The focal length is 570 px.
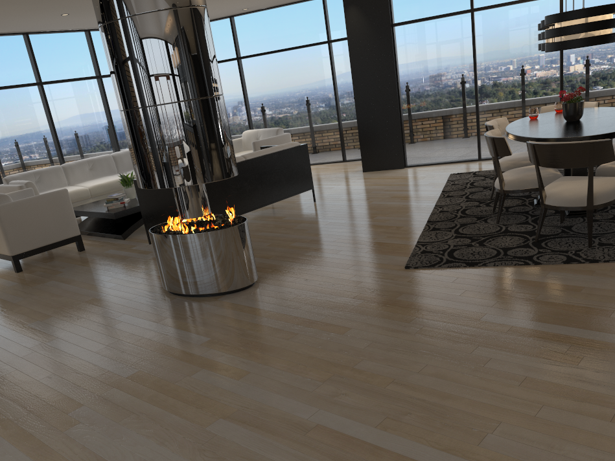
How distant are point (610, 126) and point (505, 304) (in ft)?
7.11

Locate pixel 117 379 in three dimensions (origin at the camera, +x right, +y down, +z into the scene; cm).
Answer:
(-113, 89, 333)

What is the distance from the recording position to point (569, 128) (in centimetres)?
500

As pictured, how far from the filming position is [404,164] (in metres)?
8.88

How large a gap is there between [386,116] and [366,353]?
239 inches

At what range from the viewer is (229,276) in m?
4.44

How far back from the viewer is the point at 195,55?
160 inches

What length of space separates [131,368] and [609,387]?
8.56 feet

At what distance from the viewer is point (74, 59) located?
29.9 feet

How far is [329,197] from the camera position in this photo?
25.0 ft

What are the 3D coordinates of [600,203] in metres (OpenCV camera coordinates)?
(2.14, -0.19, 4.23)

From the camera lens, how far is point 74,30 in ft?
29.7

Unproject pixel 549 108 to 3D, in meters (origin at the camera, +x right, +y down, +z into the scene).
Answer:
(2.76, -1.38, 6.67)

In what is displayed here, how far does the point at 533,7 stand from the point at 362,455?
7.24 metres

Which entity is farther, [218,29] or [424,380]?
[218,29]

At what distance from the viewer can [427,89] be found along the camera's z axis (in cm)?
853

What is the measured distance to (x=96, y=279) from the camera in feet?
18.0

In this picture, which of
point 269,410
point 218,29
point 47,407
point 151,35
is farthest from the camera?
point 218,29

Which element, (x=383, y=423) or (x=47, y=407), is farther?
(x=47, y=407)

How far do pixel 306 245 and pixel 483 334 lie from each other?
8.41 ft

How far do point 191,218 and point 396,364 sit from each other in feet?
7.22

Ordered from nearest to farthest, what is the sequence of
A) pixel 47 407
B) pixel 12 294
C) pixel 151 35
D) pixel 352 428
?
pixel 352 428
pixel 47 407
pixel 151 35
pixel 12 294

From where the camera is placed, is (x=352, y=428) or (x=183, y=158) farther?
(x=183, y=158)
